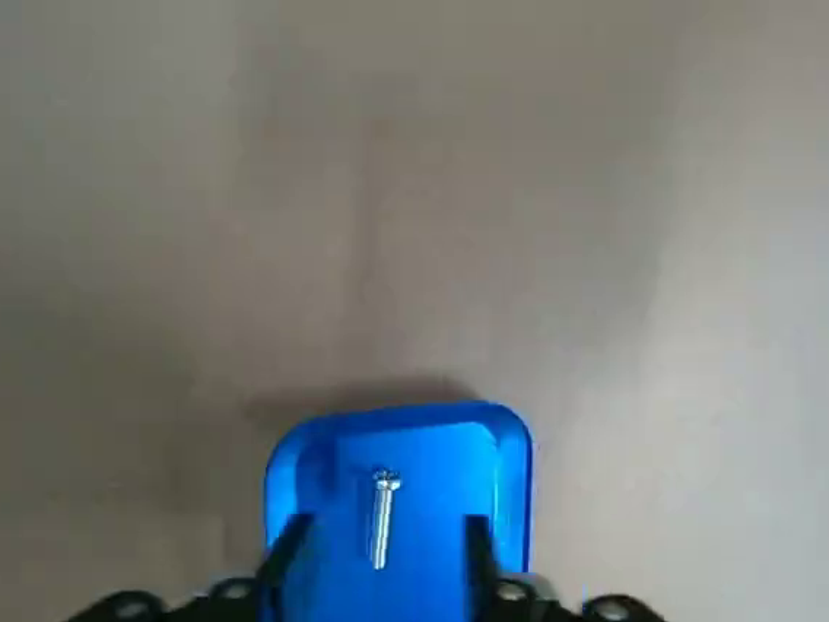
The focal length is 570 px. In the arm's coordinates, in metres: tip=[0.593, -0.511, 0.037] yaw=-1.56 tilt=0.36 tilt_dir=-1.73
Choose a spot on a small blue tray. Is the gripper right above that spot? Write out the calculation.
Small blue tray: at (450, 448)
Going straight down, the gripper lands at: (367, 502)
Offset right in the image ≈ 0.029 m
Offset up in the image ≈ 0.014 m
Image right, in the arm's axes = (cos(yaw), sin(yaw)) = (cos(-1.56), sin(-1.56)) = (0.011, -1.000)
Image up, in the arm's axes = (-sin(yaw), cos(yaw)) = (1.000, 0.011)
Move = offset right * image right + offset up * image up = 0.029 * (0.011, -1.000) + 0.014 * (1.000, 0.011) = (0.014, -0.029) m
Target = tip + move = (0.593, -0.511) + (0.014, -0.029) = (0.607, -0.540) m
Length of the move = sqrt(0.014^2 + (-0.029)^2) = 0.032 m
Lined up (within 0.02 m)? 0.032 >= 0.02, so no
